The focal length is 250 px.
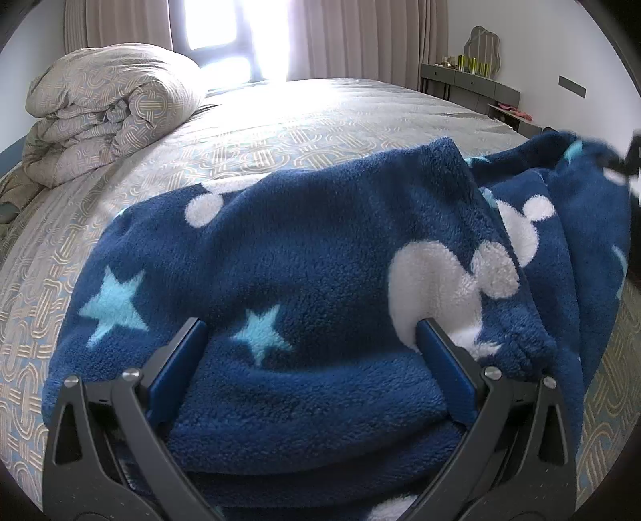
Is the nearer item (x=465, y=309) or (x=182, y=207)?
(x=465, y=309)

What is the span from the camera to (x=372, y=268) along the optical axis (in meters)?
0.106

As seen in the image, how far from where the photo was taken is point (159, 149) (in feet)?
1.359

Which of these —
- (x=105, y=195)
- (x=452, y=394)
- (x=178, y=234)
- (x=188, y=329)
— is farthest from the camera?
(x=105, y=195)

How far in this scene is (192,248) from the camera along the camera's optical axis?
4.86 inches

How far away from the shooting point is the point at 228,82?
1364mm

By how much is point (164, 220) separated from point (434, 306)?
6.38 inches

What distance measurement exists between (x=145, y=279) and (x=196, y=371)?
0.197ft

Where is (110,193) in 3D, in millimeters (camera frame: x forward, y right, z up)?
(300, -337, 111)

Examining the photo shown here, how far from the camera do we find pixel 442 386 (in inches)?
2.94

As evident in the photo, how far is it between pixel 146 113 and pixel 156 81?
88 mm

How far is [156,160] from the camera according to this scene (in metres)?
0.367

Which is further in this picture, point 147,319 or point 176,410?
point 147,319

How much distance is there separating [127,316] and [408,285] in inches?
5.52

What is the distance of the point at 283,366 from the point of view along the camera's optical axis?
91 millimetres

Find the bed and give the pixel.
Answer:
[281, 128]

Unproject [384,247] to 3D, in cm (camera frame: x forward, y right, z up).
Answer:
(11.0, 3.4, 0.6)

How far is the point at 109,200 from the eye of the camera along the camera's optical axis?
0.917 ft

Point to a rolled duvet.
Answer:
[108, 108]
